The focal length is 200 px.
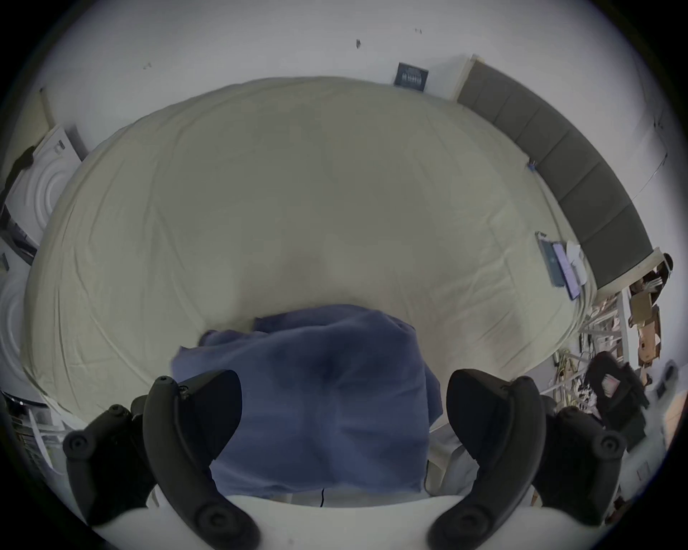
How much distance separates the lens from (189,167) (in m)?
0.27

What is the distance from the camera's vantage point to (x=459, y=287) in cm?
25.5

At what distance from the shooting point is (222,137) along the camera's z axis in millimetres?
310

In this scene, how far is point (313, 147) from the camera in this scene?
12.57 inches

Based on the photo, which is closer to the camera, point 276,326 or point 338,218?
point 276,326

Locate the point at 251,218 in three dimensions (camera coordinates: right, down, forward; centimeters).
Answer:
(-12.2, -7.5, 24.3)

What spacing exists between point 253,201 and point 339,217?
123mm

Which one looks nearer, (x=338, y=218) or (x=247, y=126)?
(x=338, y=218)

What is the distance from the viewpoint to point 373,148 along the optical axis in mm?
344

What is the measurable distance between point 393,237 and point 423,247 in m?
0.05

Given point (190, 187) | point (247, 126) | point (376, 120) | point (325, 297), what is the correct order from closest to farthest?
1. point (325, 297)
2. point (190, 187)
3. point (247, 126)
4. point (376, 120)

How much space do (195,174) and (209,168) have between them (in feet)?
0.09

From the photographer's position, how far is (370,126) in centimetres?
38.4

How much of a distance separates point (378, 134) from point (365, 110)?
0.461 feet

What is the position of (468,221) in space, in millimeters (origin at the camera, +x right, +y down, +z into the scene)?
(217, -95, 308)

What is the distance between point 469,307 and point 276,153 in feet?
1.28

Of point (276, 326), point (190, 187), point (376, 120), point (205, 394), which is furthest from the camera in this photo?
point (376, 120)

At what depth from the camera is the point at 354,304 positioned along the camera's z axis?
8.80 inches

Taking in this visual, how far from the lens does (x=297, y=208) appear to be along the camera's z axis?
260 millimetres

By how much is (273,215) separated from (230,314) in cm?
13.7

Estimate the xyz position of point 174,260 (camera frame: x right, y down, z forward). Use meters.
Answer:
(-0.220, -0.020, 0.203)

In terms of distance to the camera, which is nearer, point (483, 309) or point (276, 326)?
point (276, 326)

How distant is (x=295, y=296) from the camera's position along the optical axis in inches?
8.49
